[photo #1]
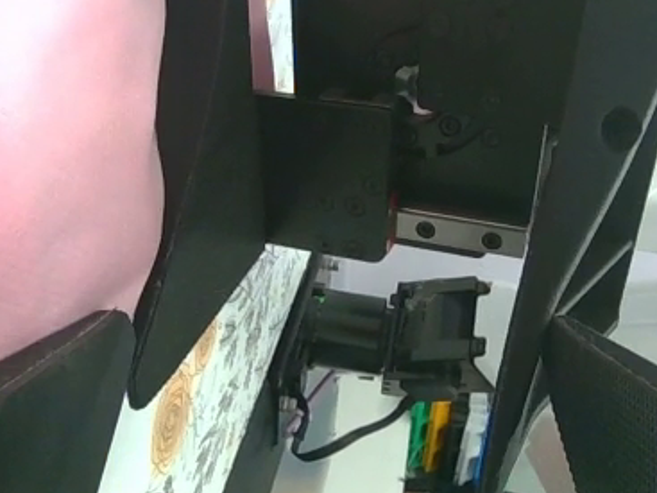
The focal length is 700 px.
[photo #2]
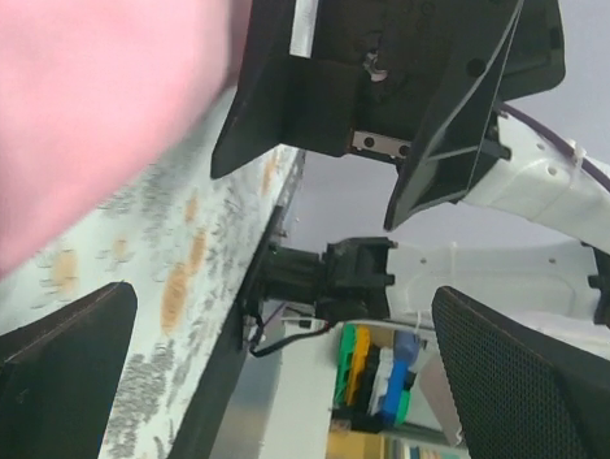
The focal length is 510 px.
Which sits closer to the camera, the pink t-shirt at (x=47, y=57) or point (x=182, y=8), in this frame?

pink t-shirt at (x=47, y=57)

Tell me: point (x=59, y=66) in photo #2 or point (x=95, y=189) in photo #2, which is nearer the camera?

point (x=59, y=66) in photo #2

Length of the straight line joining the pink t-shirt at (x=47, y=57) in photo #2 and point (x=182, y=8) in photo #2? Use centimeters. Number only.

7.7

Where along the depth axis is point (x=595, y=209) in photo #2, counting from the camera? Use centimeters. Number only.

39.1

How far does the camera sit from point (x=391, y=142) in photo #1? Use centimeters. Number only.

19.5

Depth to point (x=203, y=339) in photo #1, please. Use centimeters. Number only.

29.7

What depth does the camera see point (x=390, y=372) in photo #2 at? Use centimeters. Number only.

317.0

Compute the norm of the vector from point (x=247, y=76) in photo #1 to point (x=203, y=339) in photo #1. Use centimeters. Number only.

14.0

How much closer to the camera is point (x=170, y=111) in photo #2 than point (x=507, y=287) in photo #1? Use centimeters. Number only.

31.7

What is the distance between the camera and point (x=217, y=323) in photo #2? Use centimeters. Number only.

41.3

